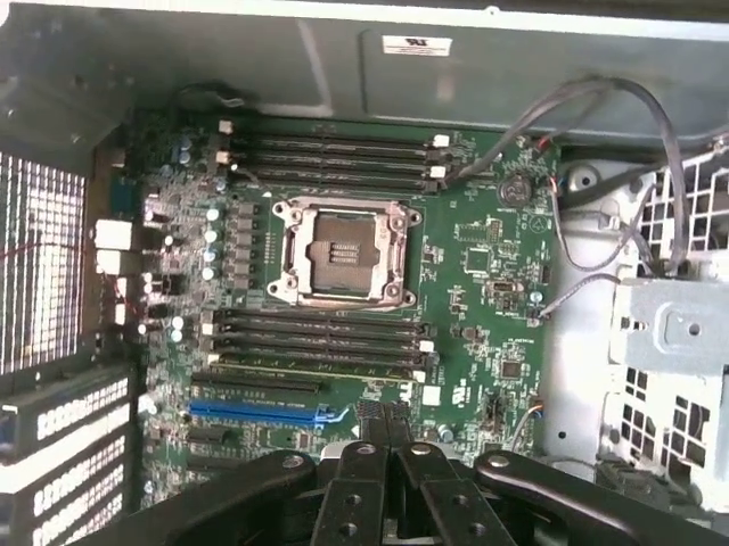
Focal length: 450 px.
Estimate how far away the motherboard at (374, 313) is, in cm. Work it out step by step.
Real span ≈ 26.8 cm
Endpoints: (143, 308), (539, 318)
Apparent span = √((539 - 143)² + (318 - 308)²) = 396 px
Distance = focal length × real span / apparent span = 450 × 26.8 / 396 = 30.5 cm
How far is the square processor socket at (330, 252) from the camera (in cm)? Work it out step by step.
Real span ≈ 8.4 cm
Endpoints: (282, 250), (404, 257)
Apparent span = √((404 - 282)² + (257 - 250)²) = 122 px
Distance = focal length × real span / apparent span = 450 × 8.4 / 122 = 31.0 cm
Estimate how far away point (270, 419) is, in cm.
30.9
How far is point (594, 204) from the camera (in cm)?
32.6
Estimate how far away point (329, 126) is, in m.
0.310
